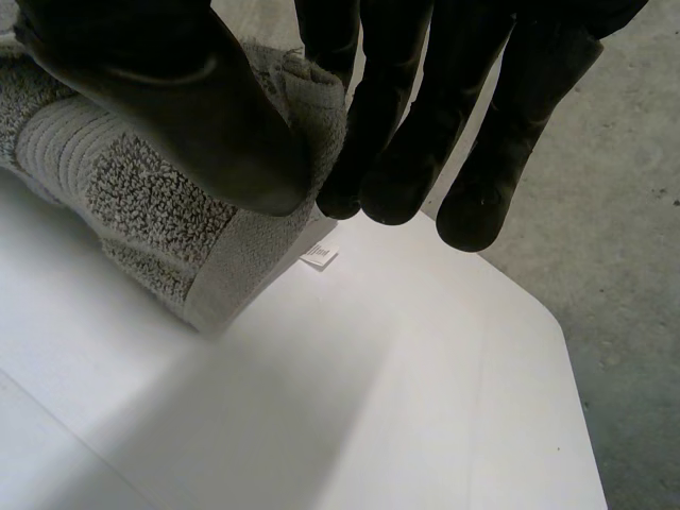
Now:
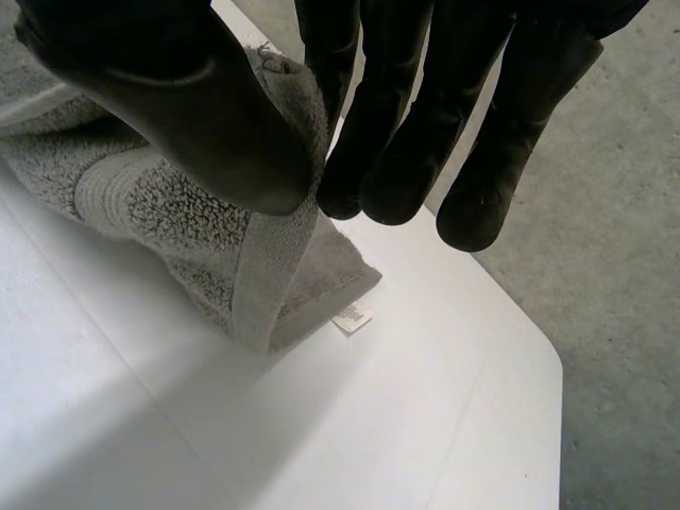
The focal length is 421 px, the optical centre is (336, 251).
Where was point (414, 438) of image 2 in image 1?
[434, 432]
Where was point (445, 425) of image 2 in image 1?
[463, 411]
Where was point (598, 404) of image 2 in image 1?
[602, 359]
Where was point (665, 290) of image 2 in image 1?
[648, 229]
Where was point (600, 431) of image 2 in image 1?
[609, 387]
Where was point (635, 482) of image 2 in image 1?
[653, 432]
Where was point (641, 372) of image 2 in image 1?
[638, 317]
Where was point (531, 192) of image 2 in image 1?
hidden
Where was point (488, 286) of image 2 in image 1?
[470, 258]
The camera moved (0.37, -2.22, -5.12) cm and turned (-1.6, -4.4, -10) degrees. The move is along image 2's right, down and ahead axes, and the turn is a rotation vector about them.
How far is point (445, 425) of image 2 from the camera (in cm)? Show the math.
In image 1: (463, 411)
Lens distortion: small
Corrected for the turn = (463, 411) rotated by (1.6, 4.4, 10) degrees = (468, 424)
Disparity in x = 468 - 445 = 23 px
Pixels from centre = 468 - 336 = 132 px
Depth = (focal length * move right - pixels from centre * move ahead) / disparity = (421 * 0.37 - 132 * (-5.12)) / 23 = (155.77 - (-675.84)) / 23 = 831.61 / 23 = 36.2 cm
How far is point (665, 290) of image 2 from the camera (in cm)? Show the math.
In image 1: (648, 229)
Lens distortion: small
Corrected for the turn = (648, 229) rotated by (1.6, 4.4, 10) degrees = (701, 276)
Disparity in x = 701 - 665 = 36 px
Pixels from centre = 701 - 336 = 365 px
Depth = (focal length * move right - pixels from centre * move ahead) / disparity = (421 * 0.37 - 365 * (-5.12)) / 36 = (155.77 - (-1868.8)) / 36 = 2024.57 / 36 = 56.2 cm
